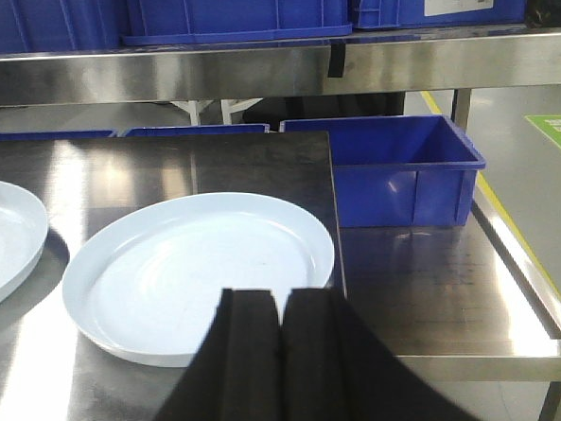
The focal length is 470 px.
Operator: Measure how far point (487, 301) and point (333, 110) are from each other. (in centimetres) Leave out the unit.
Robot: 67.8
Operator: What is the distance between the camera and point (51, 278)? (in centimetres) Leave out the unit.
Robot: 35.8
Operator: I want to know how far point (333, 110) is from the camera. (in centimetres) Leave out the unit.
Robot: 132.9
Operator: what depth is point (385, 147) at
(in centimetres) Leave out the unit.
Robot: 119.8
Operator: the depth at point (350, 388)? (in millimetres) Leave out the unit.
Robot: 80
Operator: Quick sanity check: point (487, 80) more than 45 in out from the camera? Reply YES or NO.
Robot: NO
